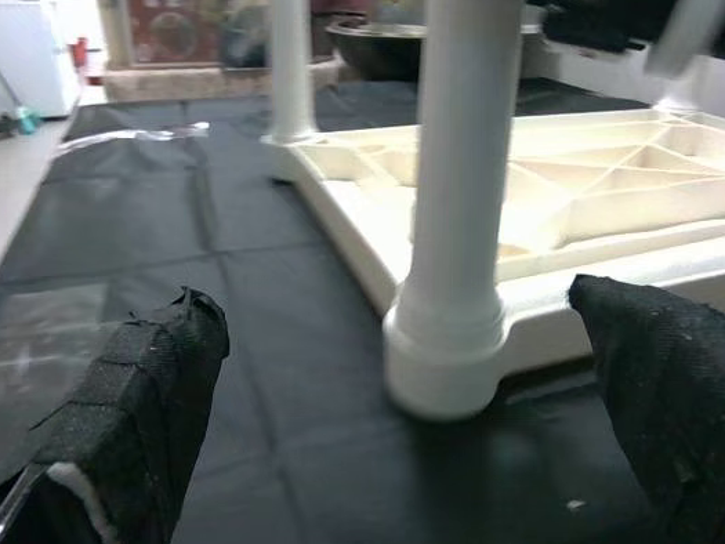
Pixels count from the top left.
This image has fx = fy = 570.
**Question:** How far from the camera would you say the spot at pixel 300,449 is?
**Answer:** Maybe 22.8 centimetres.

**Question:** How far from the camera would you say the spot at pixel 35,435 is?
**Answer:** Maybe 6.4 centimetres.

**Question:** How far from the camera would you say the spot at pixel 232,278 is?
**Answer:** Maybe 35.7 centimetres.

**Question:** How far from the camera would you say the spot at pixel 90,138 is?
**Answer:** Maybe 64.6 centimetres.

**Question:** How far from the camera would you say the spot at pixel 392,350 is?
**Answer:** Maybe 24.4 centimetres.

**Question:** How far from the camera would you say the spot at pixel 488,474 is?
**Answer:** Maybe 21.3 centimetres.

